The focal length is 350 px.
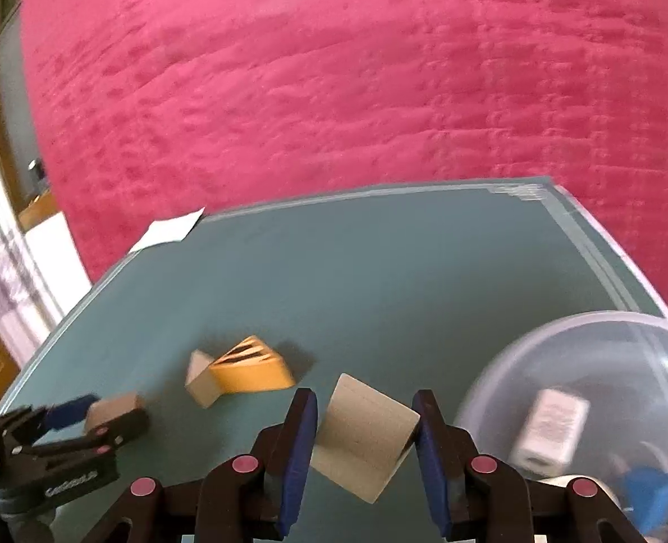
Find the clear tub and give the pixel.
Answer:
(558, 355)

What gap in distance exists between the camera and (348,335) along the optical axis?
0.265m

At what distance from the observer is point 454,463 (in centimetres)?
7.0

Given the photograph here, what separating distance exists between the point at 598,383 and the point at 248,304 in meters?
0.306

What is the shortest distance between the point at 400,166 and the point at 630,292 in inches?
16.00

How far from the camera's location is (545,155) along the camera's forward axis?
0.486 m

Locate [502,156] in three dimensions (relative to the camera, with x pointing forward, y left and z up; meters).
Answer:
(0.508, -0.274, 0.198)

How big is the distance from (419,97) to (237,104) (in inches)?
12.06

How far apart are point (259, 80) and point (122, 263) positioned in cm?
39.7

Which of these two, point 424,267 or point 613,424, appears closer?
point 613,424

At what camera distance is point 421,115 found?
1.651ft

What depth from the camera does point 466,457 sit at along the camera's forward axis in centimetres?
7.3

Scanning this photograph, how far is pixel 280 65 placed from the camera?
49.8 centimetres

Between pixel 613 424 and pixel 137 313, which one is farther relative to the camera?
pixel 137 313

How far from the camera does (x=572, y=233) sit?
1.049 feet

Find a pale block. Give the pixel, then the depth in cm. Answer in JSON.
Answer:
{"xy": [367, 433], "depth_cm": 10.1}

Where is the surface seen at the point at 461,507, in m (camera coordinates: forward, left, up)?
(0.059, -0.027, -0.051)

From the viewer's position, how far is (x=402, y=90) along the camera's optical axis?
48.9 centimetres

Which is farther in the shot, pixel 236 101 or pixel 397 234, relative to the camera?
pixel 236 101
